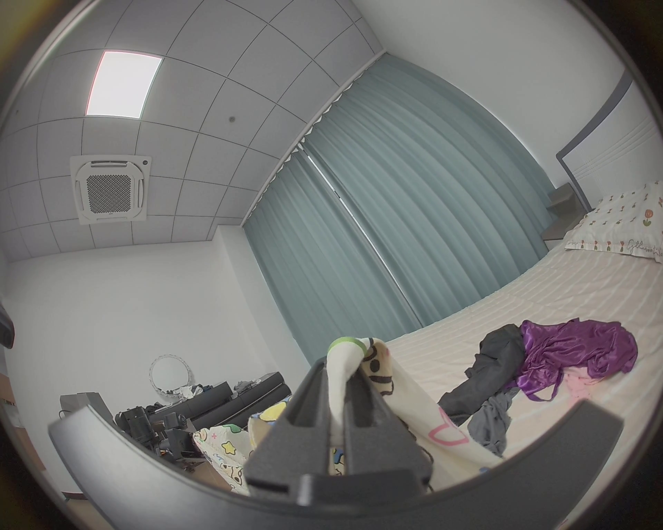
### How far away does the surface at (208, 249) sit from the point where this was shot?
266.5 cm

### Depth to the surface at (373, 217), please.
164.1 cm

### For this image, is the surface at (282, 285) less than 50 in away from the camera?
no

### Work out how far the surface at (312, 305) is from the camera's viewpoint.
219.8 cm

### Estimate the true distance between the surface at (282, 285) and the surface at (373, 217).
155.6 cm

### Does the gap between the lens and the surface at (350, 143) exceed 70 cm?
yes

